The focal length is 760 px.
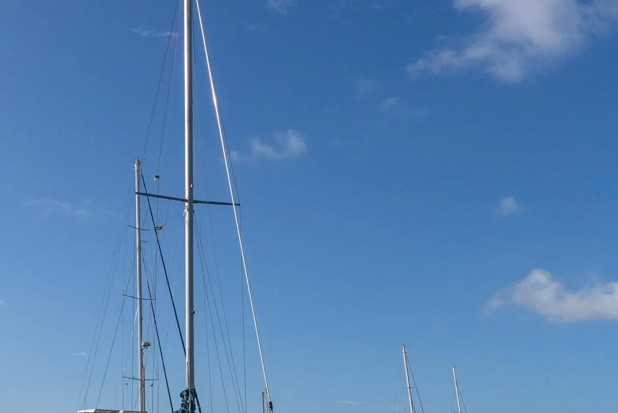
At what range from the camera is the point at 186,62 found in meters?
36.5

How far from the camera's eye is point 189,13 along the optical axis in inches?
1474

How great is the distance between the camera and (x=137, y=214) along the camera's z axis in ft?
195

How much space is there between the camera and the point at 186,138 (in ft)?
117
